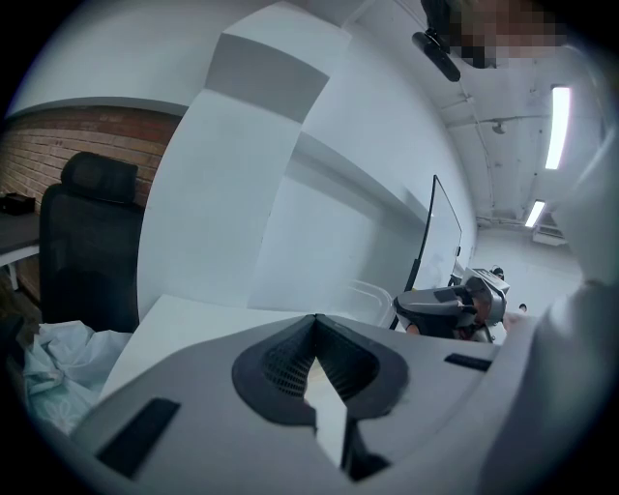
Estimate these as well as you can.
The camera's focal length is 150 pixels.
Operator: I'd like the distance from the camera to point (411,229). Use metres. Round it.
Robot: 1.17 metres
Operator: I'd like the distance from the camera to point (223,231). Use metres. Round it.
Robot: 0.42 metres
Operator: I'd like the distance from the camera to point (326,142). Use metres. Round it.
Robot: 0.53 metres
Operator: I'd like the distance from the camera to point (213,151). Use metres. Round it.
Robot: 0.36 metres
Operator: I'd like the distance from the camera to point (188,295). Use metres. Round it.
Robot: 0.39 metres
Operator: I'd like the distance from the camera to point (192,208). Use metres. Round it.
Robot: 0.36 metres
